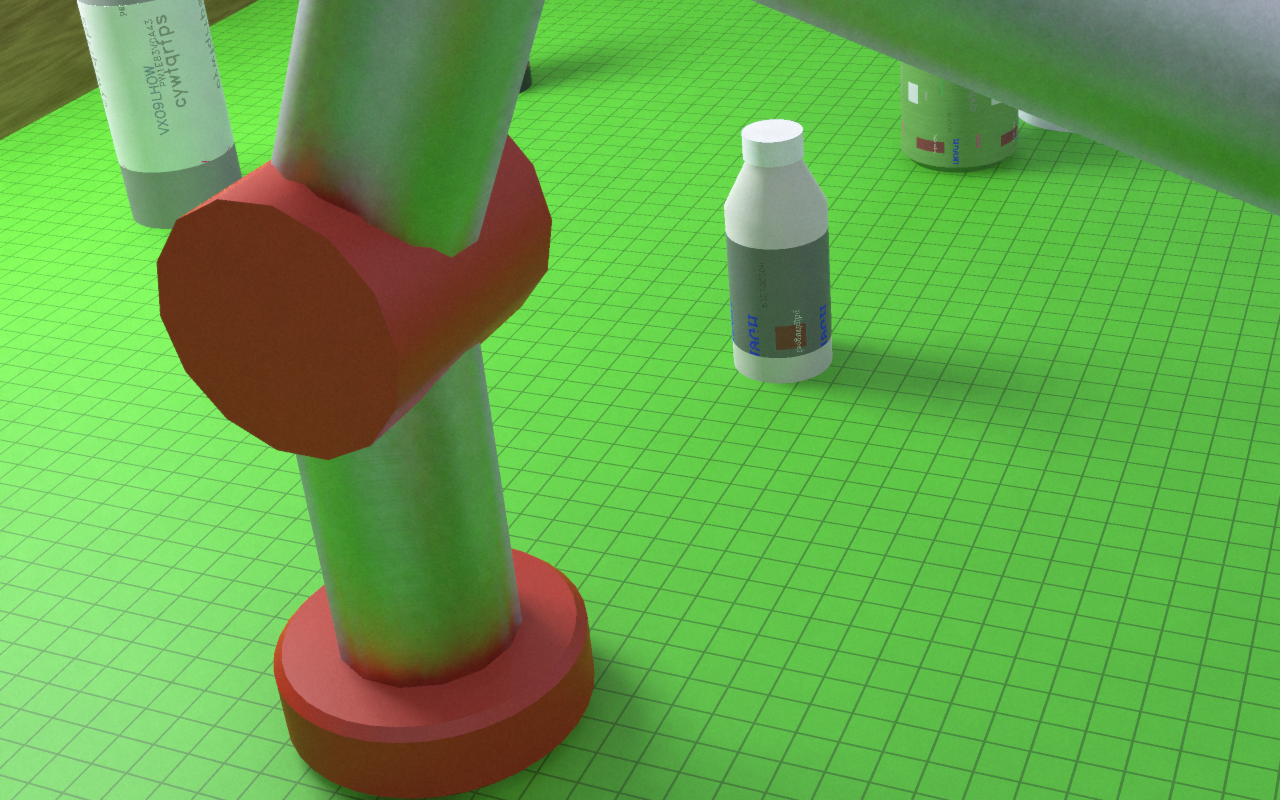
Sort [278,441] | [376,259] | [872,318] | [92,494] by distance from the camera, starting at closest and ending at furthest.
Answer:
[376,259]
[278,441]
[92,494]
[872,318]

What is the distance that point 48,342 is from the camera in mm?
981

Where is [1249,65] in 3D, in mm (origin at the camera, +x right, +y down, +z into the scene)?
(129, -71, 357)

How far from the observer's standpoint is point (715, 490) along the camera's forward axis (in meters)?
0.789

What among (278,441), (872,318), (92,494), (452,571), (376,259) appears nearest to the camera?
(376,259)

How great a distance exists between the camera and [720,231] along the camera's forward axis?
1.035m

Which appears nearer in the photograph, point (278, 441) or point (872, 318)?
point (278, 441)

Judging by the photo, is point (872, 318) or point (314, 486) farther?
point (872, 318)

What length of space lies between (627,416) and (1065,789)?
0.324 meters

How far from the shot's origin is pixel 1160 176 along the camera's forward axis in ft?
3.443

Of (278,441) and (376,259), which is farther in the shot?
(278,441)

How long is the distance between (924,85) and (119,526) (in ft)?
1.827

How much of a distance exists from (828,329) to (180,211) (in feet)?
1.541

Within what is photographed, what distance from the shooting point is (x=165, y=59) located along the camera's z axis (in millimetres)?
1056

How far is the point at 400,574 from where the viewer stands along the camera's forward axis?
0.603 meters

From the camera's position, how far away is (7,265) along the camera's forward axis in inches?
42.58

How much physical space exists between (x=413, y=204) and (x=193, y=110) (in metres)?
0.609

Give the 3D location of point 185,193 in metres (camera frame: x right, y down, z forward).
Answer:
(-0.296, -0.134, 1.099)

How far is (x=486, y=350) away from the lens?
0.927 m

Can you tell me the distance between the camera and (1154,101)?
1.222 ft

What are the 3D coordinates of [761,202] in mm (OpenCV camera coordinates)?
(59, -96, 825)

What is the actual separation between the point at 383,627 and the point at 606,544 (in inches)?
6.45

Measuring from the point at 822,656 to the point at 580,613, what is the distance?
10.0 centimetres
